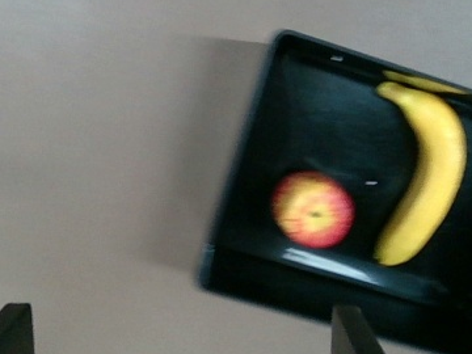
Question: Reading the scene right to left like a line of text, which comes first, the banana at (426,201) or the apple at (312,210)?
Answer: the banana

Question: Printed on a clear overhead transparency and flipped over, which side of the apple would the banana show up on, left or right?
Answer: left

